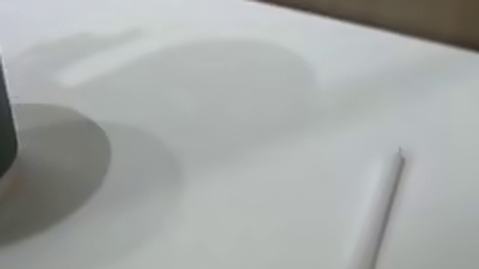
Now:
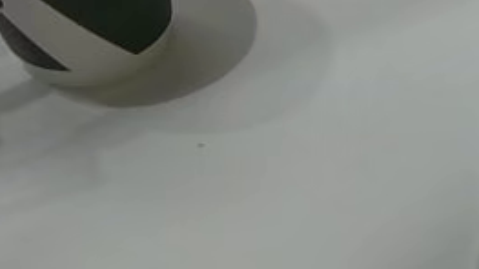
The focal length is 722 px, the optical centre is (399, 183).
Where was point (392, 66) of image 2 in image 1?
[245, 202]
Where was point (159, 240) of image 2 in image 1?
out of view
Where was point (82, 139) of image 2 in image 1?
out of view
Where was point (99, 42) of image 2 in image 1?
out of view
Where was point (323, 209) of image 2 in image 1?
out of view
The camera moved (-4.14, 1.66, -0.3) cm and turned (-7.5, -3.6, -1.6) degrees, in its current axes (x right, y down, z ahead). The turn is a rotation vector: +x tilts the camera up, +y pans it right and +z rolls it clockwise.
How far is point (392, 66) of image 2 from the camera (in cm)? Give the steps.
In image 1: (245, 202)
Lens distortion: small
Without the rotation = (245, 202) rotated by (7.5, 3.6, 1.6) degrees = (292, 104)
Shift in x = 292 - 392 = -100 px
Pixels from centre = 292 - 399 = -107 px
Depth = (focal length * move right - pixels from centre * move ahead) / shift = (722 * (-4.14) - (-107) * (-0.3)) / (-100) = (-2989.08 - 32.1) / (-100) = -3021.18 / (-100) = 30.2 cm
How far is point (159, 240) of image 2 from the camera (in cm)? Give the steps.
In image 1: out of view, so can't triangulate
Depth: about 23.9 cm
